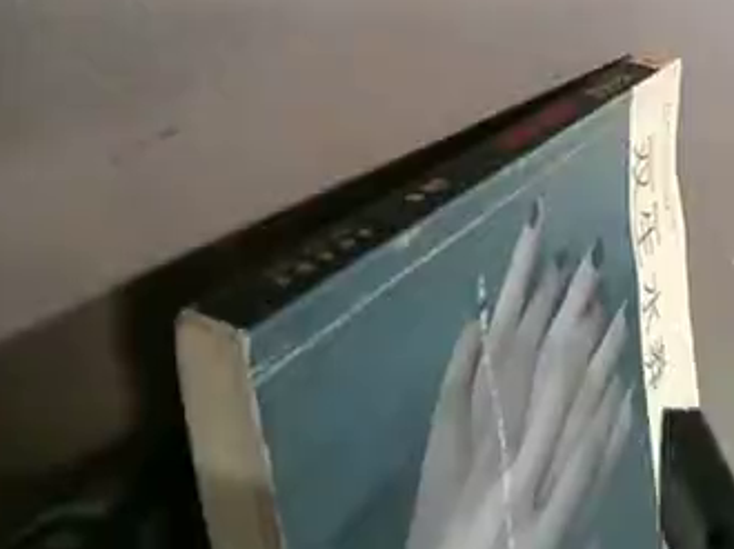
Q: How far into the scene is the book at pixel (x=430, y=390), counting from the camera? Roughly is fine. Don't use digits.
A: Sixteen centimetres
